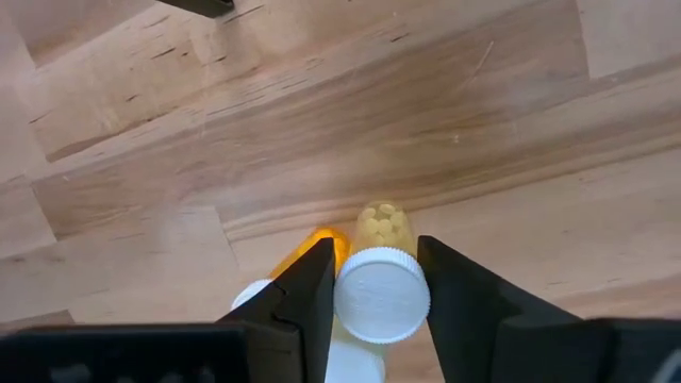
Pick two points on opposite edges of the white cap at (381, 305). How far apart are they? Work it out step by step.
True span: about 2.5 cm
Opposite edges: (381, 248), (381, 343)
Span in pixels = 343 - 248 = 95 px
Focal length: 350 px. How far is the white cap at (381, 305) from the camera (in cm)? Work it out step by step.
Distance = focal length * true span / span in pixels = 350 * 2.5 / 95 = 9.2 cm
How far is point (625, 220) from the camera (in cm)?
13.2
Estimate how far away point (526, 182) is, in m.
0.14
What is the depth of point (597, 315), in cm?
14.3
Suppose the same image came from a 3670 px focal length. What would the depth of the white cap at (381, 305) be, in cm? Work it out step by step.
Distance = focal length * true span / span in pixels = 3670 * 2.5 / 95 = 96.6 cm
